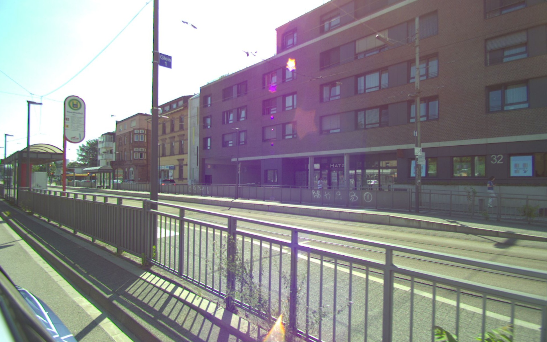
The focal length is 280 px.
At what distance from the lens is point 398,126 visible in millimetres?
21289

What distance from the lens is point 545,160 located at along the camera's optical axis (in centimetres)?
1937

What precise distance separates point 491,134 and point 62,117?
21599 millimetres

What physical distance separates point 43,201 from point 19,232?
1.92 m

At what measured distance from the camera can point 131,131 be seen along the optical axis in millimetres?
59603

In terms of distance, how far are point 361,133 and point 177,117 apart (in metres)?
32.3

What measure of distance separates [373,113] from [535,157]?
1036 centimetres

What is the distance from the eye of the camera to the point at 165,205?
58.6ft

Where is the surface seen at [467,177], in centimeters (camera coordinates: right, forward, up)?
(1287, 1840, -47)

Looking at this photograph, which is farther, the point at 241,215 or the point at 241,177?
the point at 241,177

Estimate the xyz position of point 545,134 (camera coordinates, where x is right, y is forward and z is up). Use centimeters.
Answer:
(1525, 1571, 192)

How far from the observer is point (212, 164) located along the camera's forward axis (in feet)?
136

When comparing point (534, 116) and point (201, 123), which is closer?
point (534, 116)

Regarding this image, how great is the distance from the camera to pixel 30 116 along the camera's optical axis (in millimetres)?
12007

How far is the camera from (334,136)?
25142 millimetres

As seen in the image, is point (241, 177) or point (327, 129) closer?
point (327, 129)

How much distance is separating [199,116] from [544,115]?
3583cm

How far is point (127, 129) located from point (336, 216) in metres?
61.0

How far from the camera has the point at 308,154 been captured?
27.0 metres

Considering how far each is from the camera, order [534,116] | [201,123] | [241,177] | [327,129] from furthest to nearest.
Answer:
[201,123]
[241,177]
[327,129]
[534,116]

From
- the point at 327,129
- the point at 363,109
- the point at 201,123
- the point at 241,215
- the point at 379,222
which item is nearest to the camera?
the point at 379,222

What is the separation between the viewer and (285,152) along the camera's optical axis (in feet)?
95.5

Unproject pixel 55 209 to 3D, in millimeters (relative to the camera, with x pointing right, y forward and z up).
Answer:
(-5987, 7965, -1082)
